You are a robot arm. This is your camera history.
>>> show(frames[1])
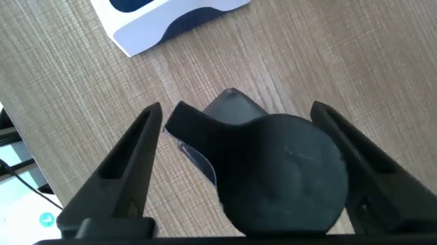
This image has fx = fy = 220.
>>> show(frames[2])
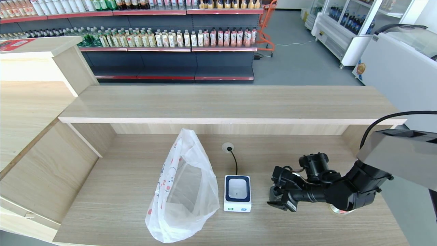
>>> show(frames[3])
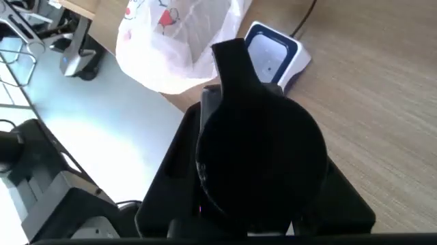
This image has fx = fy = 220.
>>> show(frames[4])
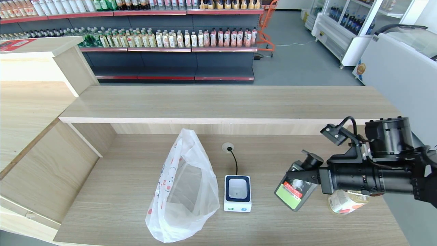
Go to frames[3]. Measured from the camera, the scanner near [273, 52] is 13.2 inches away.
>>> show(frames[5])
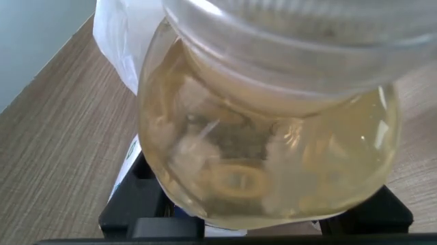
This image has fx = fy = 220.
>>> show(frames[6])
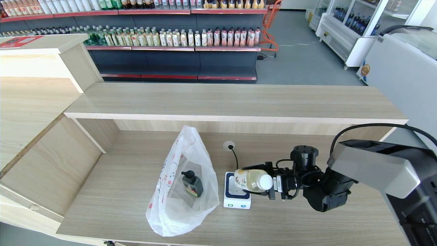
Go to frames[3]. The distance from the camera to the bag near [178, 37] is 19.7 inches.
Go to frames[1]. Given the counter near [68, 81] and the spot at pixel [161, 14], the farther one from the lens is the counter near [68, 81].
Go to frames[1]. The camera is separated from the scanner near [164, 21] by 5.2 inches.
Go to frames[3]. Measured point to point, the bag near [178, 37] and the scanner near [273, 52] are 9.9 inches apart.
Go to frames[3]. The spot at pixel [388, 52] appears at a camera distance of 12.4 inches.
